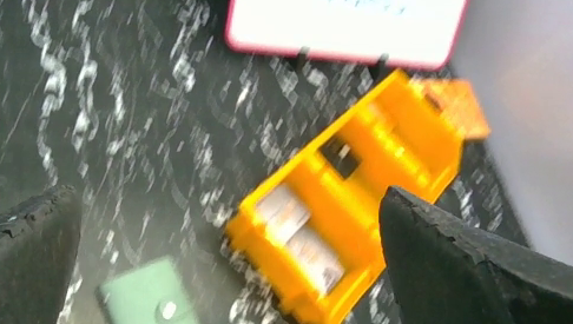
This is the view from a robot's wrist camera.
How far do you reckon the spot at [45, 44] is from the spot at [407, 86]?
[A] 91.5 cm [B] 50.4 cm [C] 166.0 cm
[B]
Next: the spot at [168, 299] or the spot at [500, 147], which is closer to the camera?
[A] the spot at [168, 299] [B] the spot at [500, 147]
[A]
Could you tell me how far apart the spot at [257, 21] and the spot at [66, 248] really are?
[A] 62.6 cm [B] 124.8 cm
[A]
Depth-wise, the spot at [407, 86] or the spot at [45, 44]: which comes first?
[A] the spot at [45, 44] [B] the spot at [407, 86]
[A]
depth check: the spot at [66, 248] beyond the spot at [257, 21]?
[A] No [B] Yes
[A]
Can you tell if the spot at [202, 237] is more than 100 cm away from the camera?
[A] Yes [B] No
[B]
